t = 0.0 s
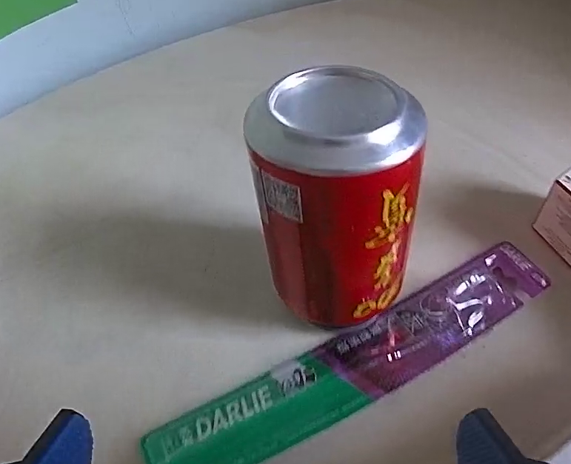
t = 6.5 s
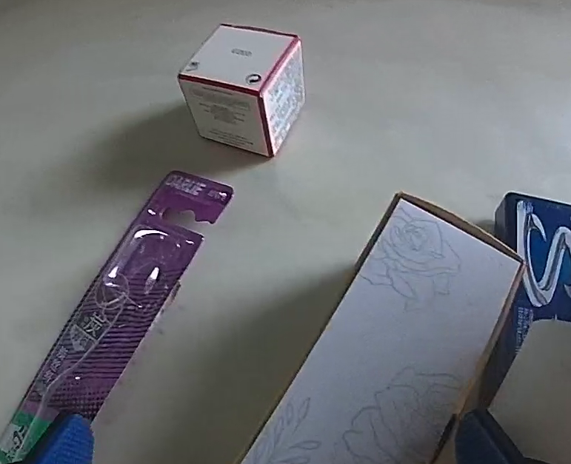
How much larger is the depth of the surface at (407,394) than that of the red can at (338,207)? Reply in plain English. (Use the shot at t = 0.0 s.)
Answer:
Close to 3.8 centimetres.
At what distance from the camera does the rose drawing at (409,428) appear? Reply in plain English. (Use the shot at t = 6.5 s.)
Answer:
The rose drawing at (409,428) sits about 10.9 centimetres away.
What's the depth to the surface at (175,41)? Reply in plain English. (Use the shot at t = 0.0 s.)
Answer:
About 43.2 centimetres from the camera.
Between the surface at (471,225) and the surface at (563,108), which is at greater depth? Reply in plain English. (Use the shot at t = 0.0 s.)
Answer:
That would be the surface at (563,108).
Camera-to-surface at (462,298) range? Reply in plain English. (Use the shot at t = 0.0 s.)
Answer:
Roughly 22.2 centimetres.
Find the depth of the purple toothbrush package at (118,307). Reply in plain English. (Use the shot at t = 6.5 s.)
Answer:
Around 18.1 centimetres.
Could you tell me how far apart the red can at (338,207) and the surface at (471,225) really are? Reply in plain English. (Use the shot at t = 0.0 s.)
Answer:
Estimated: 12.7 centimetres.
